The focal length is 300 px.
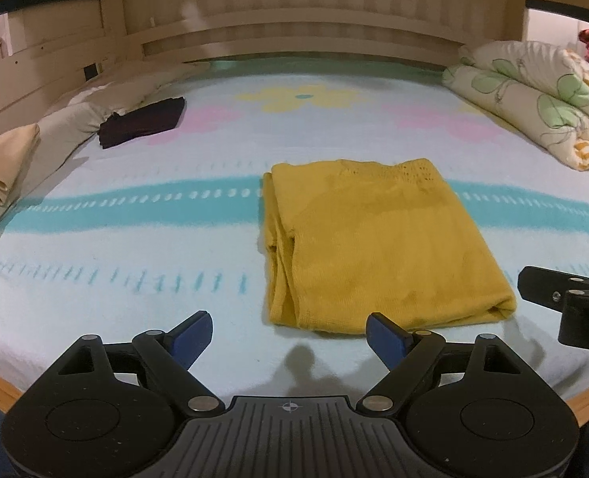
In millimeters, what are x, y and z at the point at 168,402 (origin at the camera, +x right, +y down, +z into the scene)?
(-31, 41, 60)

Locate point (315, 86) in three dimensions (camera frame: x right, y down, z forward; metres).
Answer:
(0.059, -0.419, 0.733)

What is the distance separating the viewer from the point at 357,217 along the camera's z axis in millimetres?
239

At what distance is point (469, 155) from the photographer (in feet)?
1.344

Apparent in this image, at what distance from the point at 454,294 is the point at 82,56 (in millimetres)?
1290

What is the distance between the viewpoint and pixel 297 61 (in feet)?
3.273

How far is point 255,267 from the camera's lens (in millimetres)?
236

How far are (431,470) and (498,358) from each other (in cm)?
5.5

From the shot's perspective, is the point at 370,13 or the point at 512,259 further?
the point at 370,13

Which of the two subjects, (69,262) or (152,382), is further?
(69,262)

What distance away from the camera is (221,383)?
162 mm

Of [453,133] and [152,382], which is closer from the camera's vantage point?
[152,382]

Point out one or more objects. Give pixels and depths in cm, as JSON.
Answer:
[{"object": "yellow knit garment", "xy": [372, 246], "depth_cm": 21.4}, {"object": "folded dark garment", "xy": [142, 121], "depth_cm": 56.5}, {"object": "light blue sheet", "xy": [134, 238], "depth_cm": 27.2}, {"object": "wooden headboard", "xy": [293, 36], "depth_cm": 99.6}]

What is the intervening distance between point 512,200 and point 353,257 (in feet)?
0.923

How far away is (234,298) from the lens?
212mm

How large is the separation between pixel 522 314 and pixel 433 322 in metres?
0.098

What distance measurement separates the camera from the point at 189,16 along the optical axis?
0.929 meters

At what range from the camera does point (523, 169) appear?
389 mm
